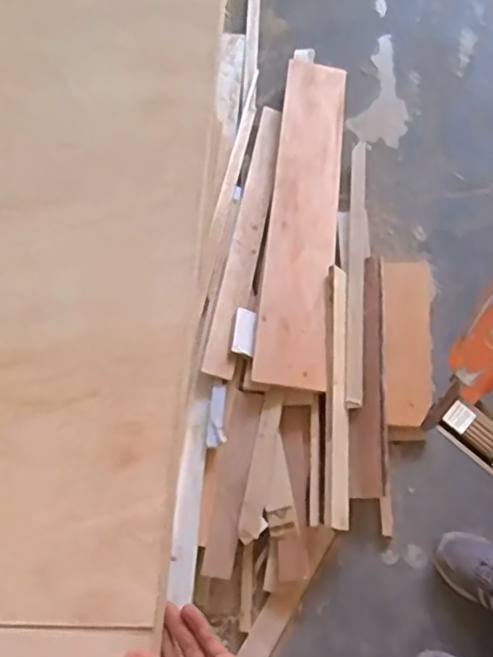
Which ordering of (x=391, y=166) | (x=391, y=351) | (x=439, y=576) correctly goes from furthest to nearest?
(x=391, y=166) > (x=391, y=351) > (x=439, y=576)

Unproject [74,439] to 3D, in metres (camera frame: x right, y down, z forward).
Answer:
(-0.163, 0.106, 0.650)

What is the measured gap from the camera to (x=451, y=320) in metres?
1.44

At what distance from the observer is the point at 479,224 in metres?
1.52

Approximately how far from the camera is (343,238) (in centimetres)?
152.7

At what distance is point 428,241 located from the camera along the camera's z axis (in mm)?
1527

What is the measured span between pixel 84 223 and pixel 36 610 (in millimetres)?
390

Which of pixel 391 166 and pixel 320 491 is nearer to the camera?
pixel 320 491

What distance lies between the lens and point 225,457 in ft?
4.34

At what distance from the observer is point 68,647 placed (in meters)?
0.58

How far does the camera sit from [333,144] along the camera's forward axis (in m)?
1.63

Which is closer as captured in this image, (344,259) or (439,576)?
(439,576)

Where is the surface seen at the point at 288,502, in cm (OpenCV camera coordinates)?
(8.6, 34.4, 130.4)

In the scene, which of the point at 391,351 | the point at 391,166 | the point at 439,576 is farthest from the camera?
the point at 391,166

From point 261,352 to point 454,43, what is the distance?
1.06m

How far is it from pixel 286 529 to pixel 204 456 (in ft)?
0.70

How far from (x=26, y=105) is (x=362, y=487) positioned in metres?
0.93

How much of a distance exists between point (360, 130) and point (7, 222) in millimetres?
1172

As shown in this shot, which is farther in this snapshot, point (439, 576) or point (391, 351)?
point (391, 351)

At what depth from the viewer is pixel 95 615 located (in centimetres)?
58.1

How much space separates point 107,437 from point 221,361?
73.2 cm

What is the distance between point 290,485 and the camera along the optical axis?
1.32 metres

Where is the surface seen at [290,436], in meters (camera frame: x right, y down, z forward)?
(0.093, 0.222, 1.353)
